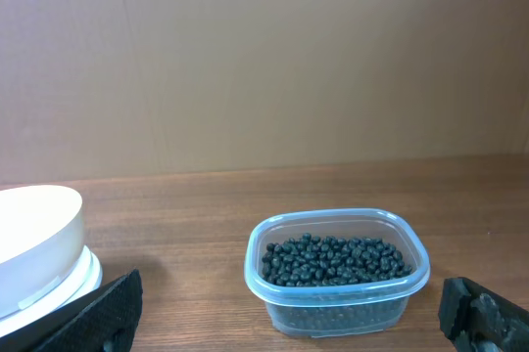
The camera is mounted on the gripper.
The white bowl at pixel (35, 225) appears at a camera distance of 36.6 centimetres.
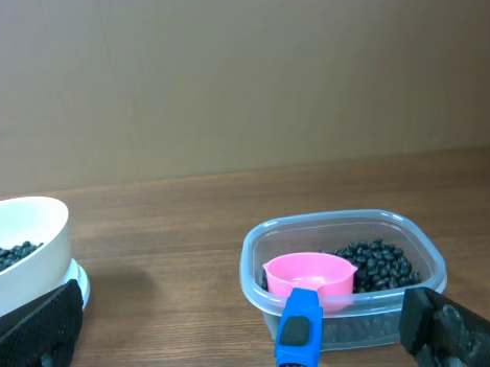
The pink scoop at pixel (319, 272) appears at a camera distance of 31.3 centimetres.
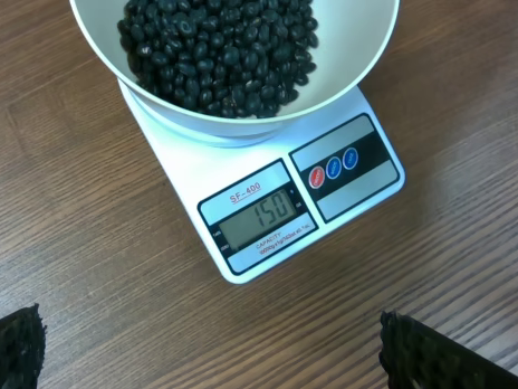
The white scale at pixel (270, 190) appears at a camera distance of 24.7 centimetres.
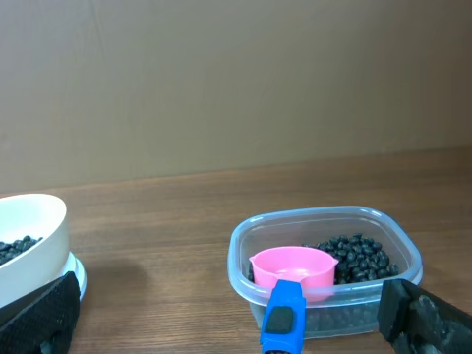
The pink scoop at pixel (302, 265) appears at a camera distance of 31.0 centimetres.
